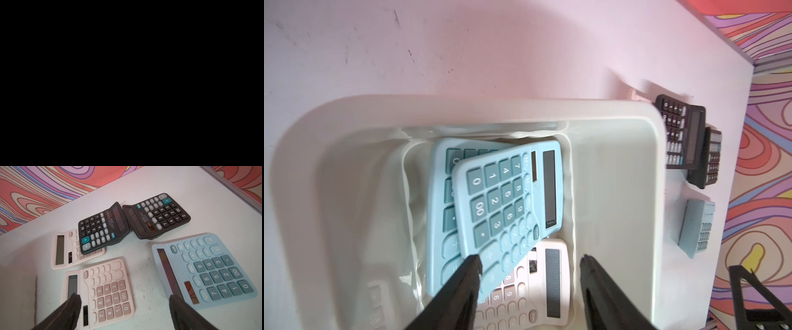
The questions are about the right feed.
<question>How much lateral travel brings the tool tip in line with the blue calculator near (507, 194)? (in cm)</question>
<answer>2.2 centimetres to the left, roughly.</answer>
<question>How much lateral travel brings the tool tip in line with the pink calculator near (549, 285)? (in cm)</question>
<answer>2.8 centimetres to the right, roughly.</answer>
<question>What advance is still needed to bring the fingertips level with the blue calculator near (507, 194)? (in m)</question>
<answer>Roughly 0.085 metres.</answer>
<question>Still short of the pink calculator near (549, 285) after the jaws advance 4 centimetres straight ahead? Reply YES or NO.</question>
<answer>YES</answer>
